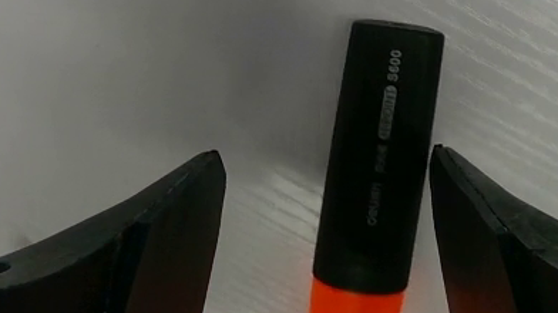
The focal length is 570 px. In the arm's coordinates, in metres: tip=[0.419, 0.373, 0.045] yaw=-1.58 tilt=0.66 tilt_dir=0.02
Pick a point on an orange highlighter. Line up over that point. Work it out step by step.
Orange highlighter: pixel (392, 70)
Going straight down, the gripper lands at: (326, 160)
Offset right in the image ≈ 0.017 m
Offset up in the image ≈ 0.025 m
Image right, in the arm's axes = (cos(yaw), sin(yaw)) = (cos(-1.58), sin(-1.58)) = (-0.009, -1.000)
Image up, in the arm's axes = (-sin(yaw), cos(yaw)) = (1.000, -0.009)
Move = offset right × image right + offset up × image up = 0.017 × (-0.009, -1.000) + 0.025 × (1.000, -0.009) = (0.025, -0.017) m
Goal = tip + move = (0.419, 0.373) + (0.025, -0.017) = (0.444, 0.356) m
Distance to move = √(0.025² + (-0.017)²) = 0.030 m
Lined up before moving (within 0.02 m)? 0.030 ≥ 0.02, so no
